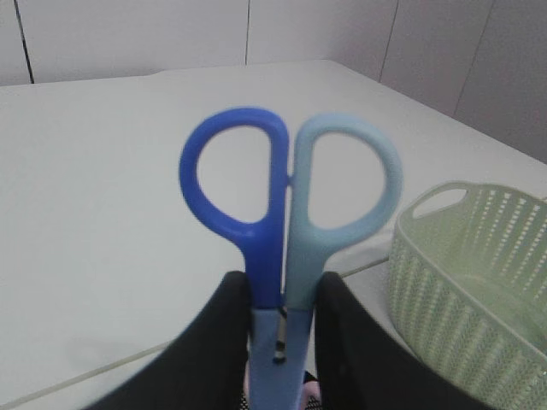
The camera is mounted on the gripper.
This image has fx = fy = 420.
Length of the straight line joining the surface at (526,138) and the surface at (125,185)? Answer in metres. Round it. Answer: 1.06 meters
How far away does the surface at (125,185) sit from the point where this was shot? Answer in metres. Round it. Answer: 0.47 meters
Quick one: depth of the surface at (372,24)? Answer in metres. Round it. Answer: 0.98 meters
